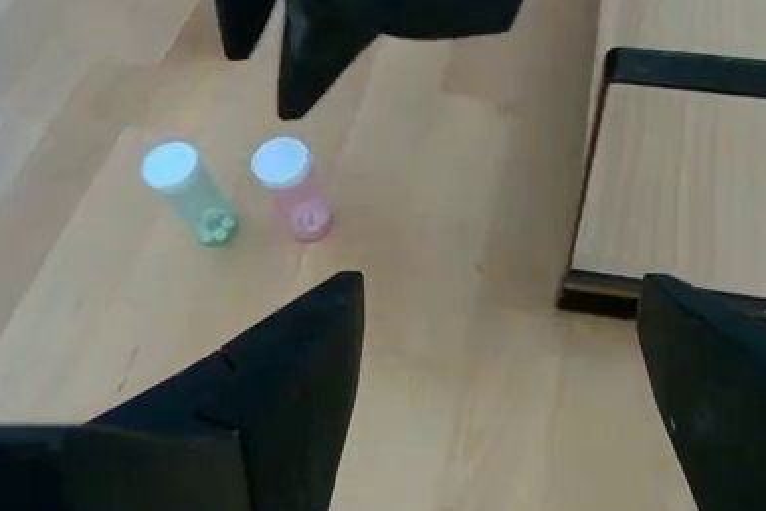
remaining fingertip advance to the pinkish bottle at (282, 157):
19.2 cm
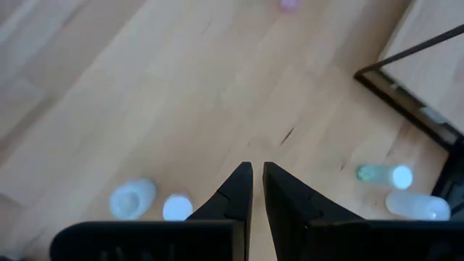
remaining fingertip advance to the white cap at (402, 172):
13.6 cm
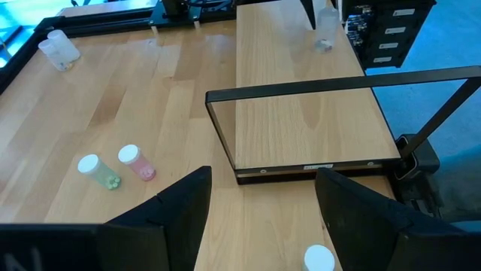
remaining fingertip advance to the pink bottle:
18.6 cm
